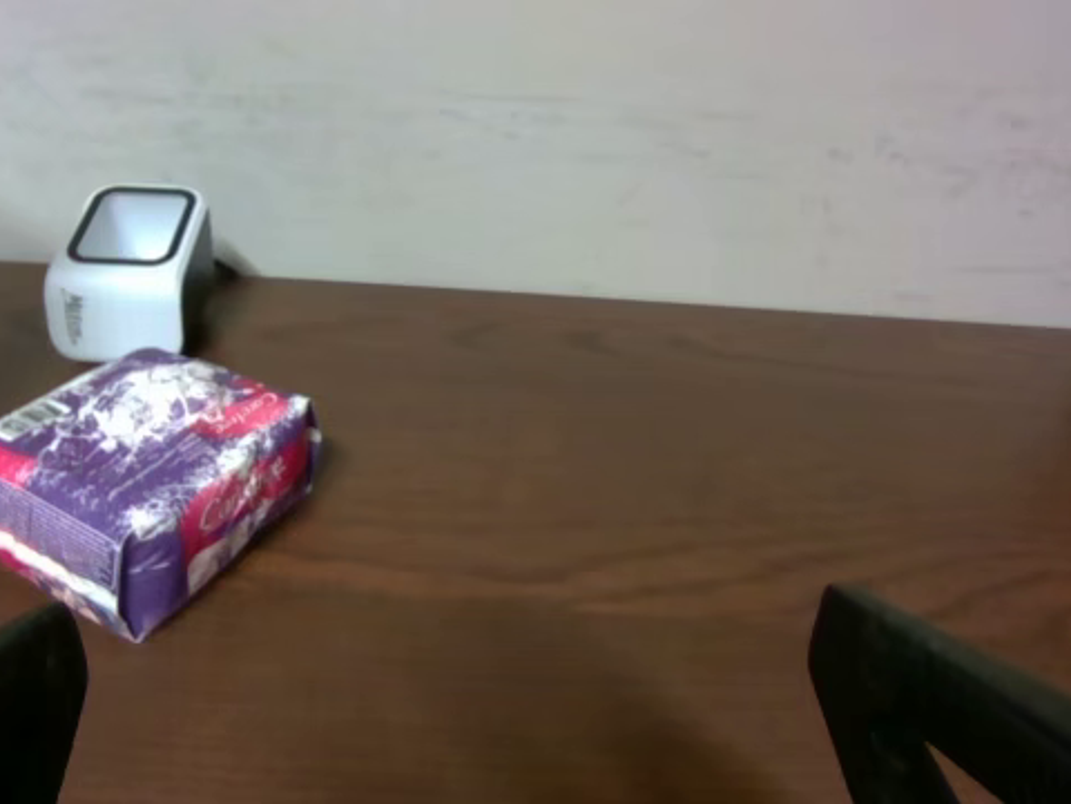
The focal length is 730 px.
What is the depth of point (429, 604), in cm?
31.3
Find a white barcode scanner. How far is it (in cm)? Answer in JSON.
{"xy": [130, 278], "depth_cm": 45.1}
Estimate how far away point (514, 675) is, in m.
0.285
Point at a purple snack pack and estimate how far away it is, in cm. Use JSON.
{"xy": [114, 490], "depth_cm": 28.2}
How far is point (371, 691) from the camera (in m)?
0.275
